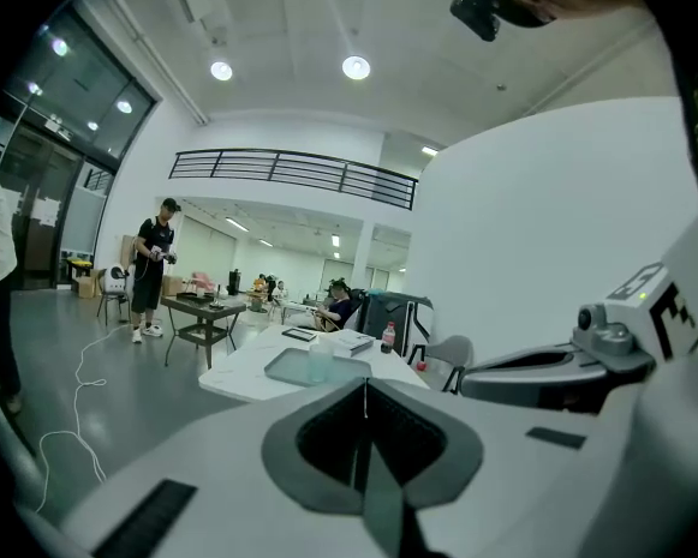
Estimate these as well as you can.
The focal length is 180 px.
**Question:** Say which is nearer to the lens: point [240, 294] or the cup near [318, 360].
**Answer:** cup near [318, 360]

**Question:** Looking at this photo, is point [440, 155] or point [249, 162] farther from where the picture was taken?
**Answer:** point [249, 162]

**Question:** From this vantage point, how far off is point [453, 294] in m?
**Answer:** 1.71

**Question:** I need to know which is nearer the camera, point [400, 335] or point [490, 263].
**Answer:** point [490, 263]

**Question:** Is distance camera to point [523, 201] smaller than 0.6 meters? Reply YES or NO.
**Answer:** NO

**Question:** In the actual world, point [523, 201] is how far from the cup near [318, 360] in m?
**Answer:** 1.72

